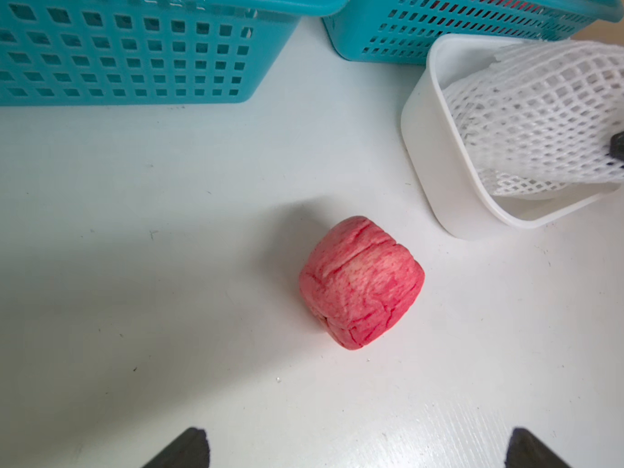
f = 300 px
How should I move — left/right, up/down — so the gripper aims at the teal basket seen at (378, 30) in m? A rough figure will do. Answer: The alignment correction needed for the teal basket seen at (378, 30) in the gripper's own frame is 0.02 meters to the right and 0.14 meters up.
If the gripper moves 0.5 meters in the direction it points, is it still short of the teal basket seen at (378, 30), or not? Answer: Nope.
